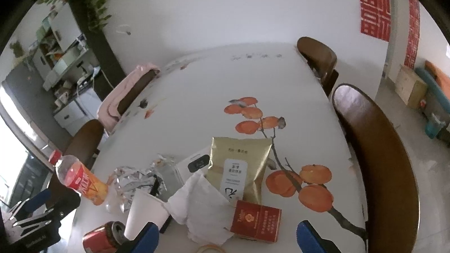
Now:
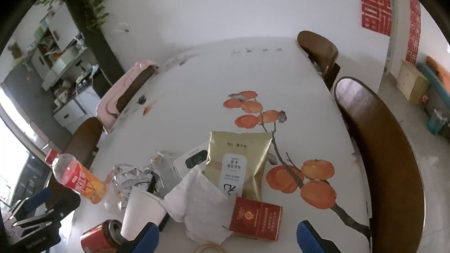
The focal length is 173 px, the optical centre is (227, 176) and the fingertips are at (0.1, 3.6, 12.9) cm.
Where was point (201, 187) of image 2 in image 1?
[203, 190]
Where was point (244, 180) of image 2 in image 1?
[245, 184]
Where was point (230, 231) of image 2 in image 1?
[231, 233]
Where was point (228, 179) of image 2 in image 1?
[229, 183]
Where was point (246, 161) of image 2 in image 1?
[246, 166]
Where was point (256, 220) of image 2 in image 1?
[257, 222]
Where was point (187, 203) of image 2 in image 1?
[189, 206]
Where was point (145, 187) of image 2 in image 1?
[148, 190]
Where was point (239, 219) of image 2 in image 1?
[240, 221]
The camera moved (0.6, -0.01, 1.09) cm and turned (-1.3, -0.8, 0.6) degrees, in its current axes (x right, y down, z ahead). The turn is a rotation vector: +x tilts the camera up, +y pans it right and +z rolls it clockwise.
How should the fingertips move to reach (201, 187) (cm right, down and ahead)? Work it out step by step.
In image 1: (203, 190)
Lens distortion: small
Corrected for the turn = (203, 190) rotated by (1.3, 0.8, -0.6) degrees = (206, 186)
Disparity in x = 206 - 201 = 5 px, too small to triangulate
Depth by eye ≈ 28.0 cm
Right of the camera = (x - centre x) × depth / focal length = (201 - 227) × 28.0 / 173 = -4.2 cm
Down from the camera = (y - centre y) × depth / focal length = (187 - 176) × 28.0 / 173 = 1.8 cm
From the fingertips = (right, down, depth) - fingertips = (-4.2, 1.8, 28.0) - (0.1, 3.6, 12.9) = (-4.3, -1.8, 15.1) cm
If I closed now, would that point be between the fingertips? no
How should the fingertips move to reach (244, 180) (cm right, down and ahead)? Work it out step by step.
In image 1: (245, 184)
Lens distortion: small
Corrected for the turn = (245, 184) rotated by (1.3, 0.8, -0.6) degrees = (247, 180)
Disparity in x = 247 - 244 = 3 px, too small to triangulate
Depth by eye ≈ 27.1 cm
Right of the camera = (x - centre x) × depth / focal length = (244 - 227) × 27.1 / 173 = 2.7 cm
Down from the camera = (y - centre y) × depth / focal length = (180 - 176) × 27.1 / 173 = 0.6 cm
From the fingertips = (right, down, depth) - fingertips = (2.7, 0.6, 27.1) - (0.1, 3.6, 12.9) = (2.6, -3.0, 14.2) cm
If I closed now, would that point be between the fingertips? no
